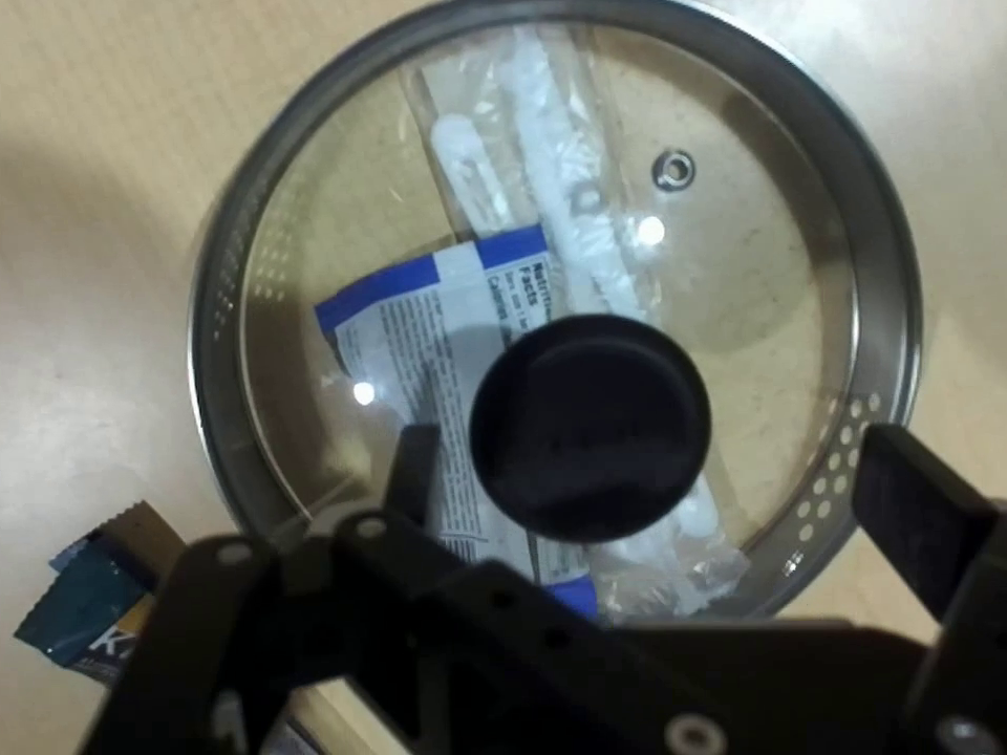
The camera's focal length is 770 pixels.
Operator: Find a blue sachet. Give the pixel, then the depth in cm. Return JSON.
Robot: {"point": [409, 336], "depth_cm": 22}
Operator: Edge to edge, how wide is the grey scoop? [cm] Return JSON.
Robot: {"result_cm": null}
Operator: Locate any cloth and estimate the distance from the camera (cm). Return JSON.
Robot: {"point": null, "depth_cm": null}
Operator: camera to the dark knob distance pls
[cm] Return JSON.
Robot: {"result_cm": 17}
